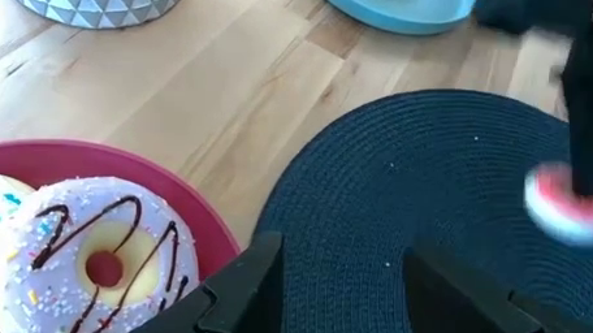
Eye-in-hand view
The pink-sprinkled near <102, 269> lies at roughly 186 millimetres from the camera.
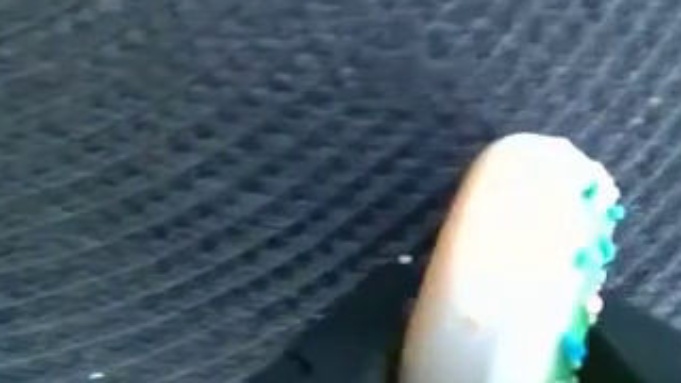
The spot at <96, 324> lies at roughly 108 millimetres from the camera.
